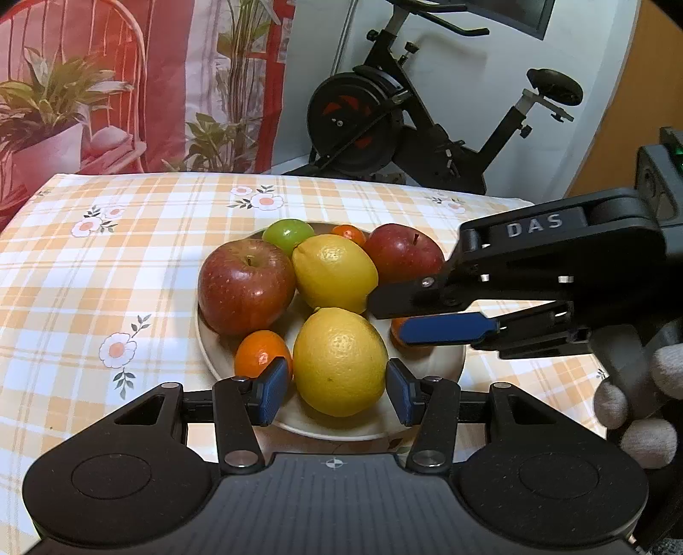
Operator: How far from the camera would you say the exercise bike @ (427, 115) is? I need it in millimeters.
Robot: 1034 mm.
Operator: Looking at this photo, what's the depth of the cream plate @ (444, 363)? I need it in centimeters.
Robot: 21.8 cm.
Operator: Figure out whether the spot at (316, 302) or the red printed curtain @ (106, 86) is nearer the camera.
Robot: The spot at (316, 302).
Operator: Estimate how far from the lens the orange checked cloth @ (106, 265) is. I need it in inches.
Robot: 9.3 in.
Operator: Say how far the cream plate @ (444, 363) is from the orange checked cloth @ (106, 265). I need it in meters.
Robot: 0.296 m.
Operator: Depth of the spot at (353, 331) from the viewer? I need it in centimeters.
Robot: 16.3 cm.
